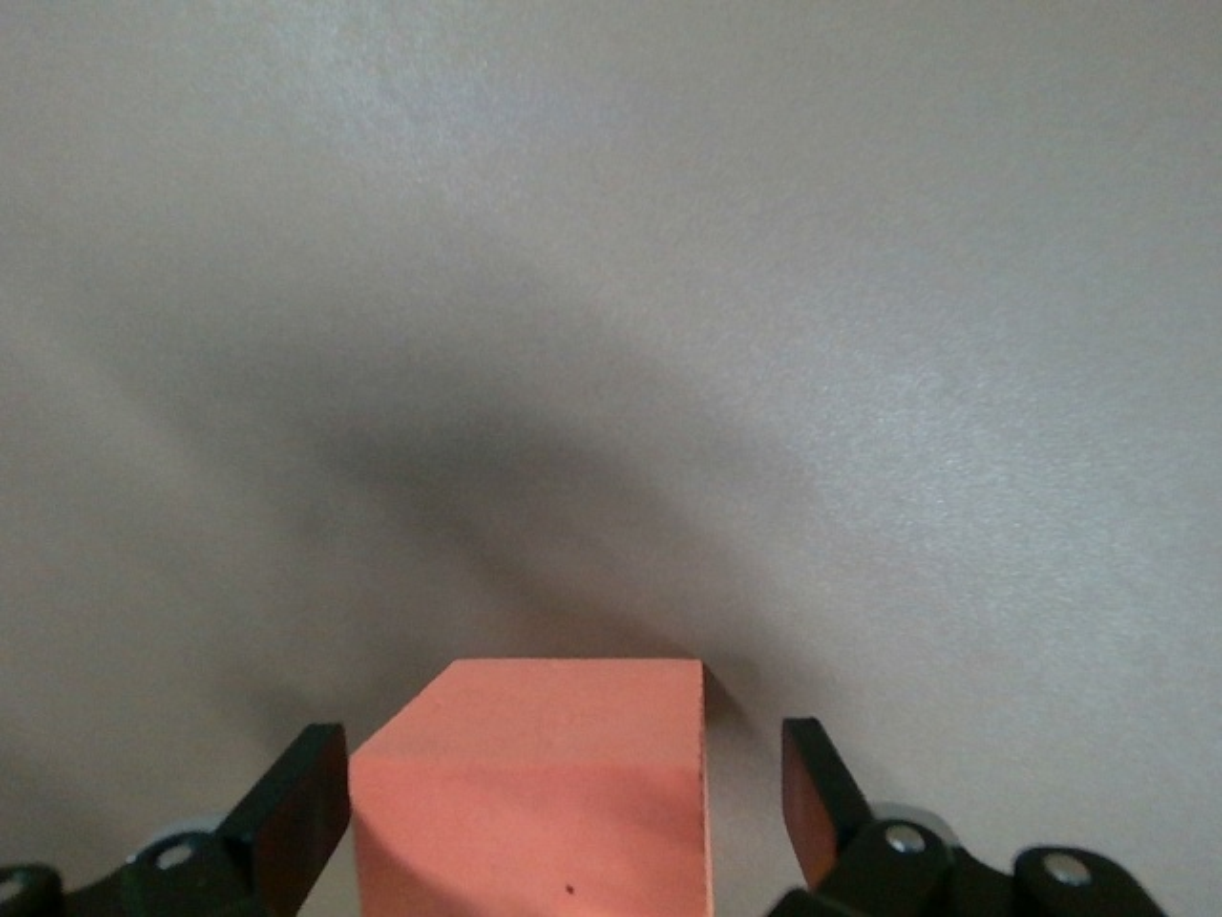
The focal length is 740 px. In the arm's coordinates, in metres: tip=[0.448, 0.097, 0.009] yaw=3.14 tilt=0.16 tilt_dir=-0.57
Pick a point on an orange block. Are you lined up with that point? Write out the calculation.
Orange block: pixel (531, 788)
Spot straight below the gripper: (566, 730)
Offset right in the picture: about 0.003 m
Offset up in the picture: about 0.009 m, after correcting for the viewing angle (in raw pixels, the point is below the landing spot)
Picture right, in the arm's axes = (cos(yaw), sin(yaw)) = (cos(3.14), sin(3.14)) = (-1.000, 0.002)
Picture up, in the arm's axes = (-sin(yaw), cos(yaw)) = (-0.002, -1.000)
Move = offset right * picture right + offset up * picture up = 0.003 * (-1.000, 0.002) + 0.009 * (-0.002, -1.000) = (-0.003, -0.009) m
New position = tip + move = (0.448, 0.097) + (-0.003, -0.009) = (0.445, 0.088) m
Length of the move = sqrt((-0.003)^2 + (-0.009)^2) = 0.009 m
Lined up (within 0.02 m)? 0.009 < 0.02, so yes
